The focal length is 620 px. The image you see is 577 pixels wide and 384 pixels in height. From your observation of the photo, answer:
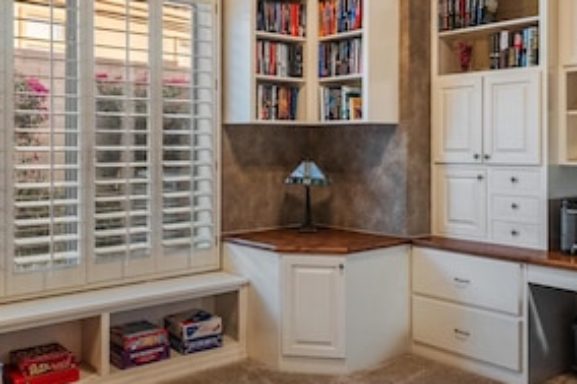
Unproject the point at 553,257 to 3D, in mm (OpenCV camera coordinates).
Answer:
(1388, 342, 3506)

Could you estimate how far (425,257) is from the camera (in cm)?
391

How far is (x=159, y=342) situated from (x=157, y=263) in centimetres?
49

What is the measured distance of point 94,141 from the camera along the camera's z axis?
334 cm

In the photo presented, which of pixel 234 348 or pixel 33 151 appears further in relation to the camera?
pixel 234 348

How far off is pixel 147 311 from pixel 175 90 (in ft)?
4.48

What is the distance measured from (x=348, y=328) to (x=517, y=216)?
1.17 m

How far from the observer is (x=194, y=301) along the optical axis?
395 centimetres

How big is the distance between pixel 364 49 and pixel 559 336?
6.54ft

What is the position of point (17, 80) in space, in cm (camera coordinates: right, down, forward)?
(-140, -58, 304)

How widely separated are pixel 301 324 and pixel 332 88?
1.59 metres

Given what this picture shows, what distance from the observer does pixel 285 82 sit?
4.14 m

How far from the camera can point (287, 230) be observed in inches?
171

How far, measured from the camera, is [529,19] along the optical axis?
3694 millimetres

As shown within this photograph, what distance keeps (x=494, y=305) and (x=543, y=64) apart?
53.8 inches

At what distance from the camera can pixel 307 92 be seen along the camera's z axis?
13.8 feet

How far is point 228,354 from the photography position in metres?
3.78

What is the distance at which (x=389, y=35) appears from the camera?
3954mm

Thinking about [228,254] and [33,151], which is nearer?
[33,151]

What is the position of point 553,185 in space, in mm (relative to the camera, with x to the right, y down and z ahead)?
(1468, -39, 3697)
